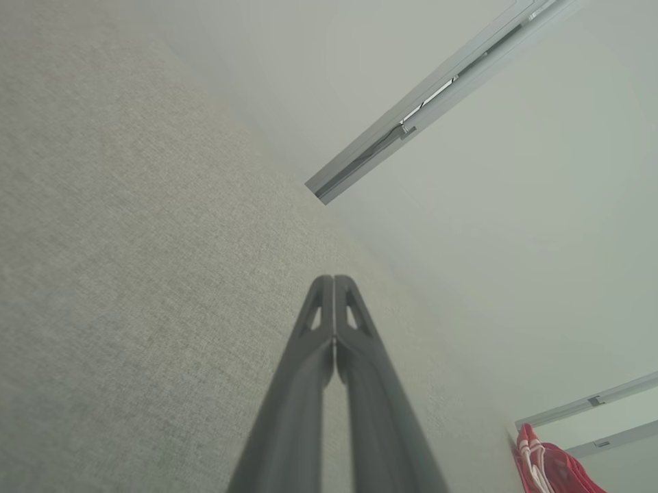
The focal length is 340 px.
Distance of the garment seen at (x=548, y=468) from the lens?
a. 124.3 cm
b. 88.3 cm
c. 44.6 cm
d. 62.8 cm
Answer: c
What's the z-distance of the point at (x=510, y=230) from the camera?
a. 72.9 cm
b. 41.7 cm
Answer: a
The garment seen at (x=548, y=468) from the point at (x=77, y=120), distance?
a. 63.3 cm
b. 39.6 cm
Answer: a
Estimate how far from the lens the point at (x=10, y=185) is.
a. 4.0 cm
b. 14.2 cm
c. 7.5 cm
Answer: b
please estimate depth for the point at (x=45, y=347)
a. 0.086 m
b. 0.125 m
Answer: b
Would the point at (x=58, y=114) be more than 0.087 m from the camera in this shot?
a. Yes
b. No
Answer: a
